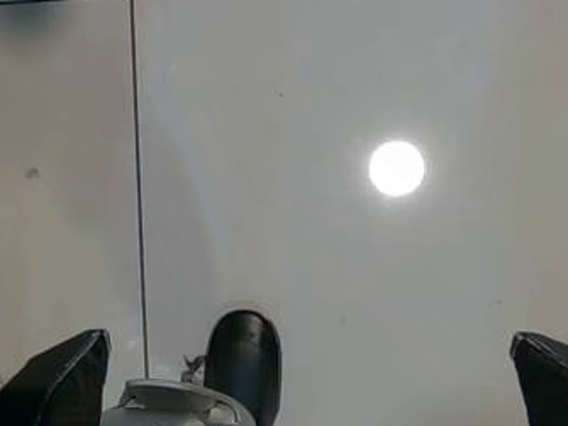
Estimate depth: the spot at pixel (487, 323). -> 60.4 centimeters
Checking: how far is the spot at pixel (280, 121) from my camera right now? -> 62.1 centimeters
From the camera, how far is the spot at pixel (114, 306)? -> 61.4 centimeters
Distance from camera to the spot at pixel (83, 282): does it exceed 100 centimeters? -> no
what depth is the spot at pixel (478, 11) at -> 63.1 centimeters
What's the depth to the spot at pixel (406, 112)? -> 62.2 centimeters
